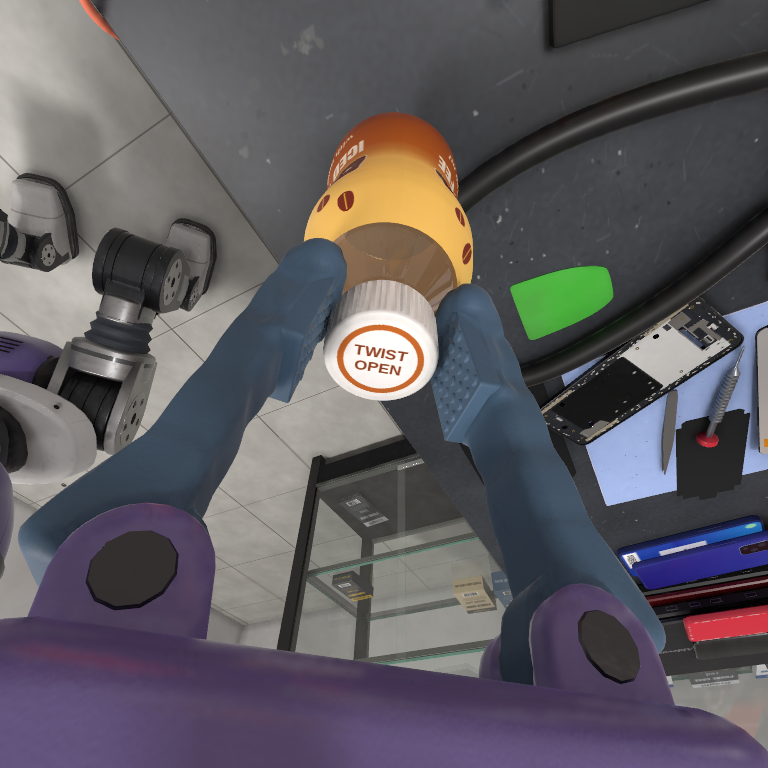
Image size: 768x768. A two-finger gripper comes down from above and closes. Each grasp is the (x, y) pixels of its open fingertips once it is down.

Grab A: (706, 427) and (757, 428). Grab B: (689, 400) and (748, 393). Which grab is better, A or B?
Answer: B

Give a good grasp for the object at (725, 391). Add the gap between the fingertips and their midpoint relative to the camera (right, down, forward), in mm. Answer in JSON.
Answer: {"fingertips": [[700, 396], [739, 393]], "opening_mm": 32, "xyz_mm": [296, 10, 396]}

